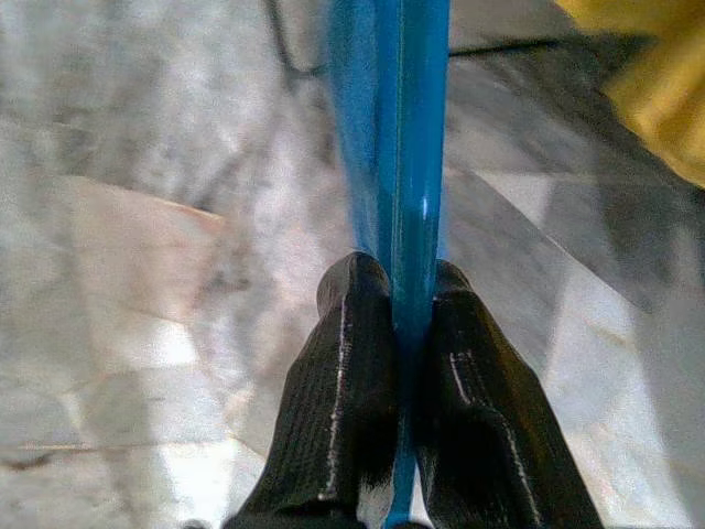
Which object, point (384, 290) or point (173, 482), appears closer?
point (384, 290)

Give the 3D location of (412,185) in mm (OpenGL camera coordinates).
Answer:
(9, 11, -65)

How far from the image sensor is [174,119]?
856 mm

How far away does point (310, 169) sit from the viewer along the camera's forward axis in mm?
815

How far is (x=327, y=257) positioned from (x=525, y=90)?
0.500 meters

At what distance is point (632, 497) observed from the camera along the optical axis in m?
0.668

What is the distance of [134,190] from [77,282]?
19.3 cm

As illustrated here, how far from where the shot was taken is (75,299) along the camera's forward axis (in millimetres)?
789

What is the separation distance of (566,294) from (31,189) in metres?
0.987

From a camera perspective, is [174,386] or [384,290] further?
[174,386]

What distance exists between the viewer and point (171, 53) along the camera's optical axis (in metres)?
0.893

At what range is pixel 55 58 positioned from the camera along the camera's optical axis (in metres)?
0.902

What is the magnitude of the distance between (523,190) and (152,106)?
0.721m

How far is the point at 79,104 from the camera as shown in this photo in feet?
2.866

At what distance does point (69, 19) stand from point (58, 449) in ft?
2.743

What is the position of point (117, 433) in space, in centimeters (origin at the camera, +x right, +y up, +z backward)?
(-37.7, -28.1, -71.7)

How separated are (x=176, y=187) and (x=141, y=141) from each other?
0.123m

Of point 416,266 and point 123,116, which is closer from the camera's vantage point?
point 416,266

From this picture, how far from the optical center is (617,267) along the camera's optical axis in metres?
0.776

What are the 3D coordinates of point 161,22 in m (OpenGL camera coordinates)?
(-0.390, 0.484, -0.914)

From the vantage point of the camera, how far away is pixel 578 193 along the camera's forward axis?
809 mm
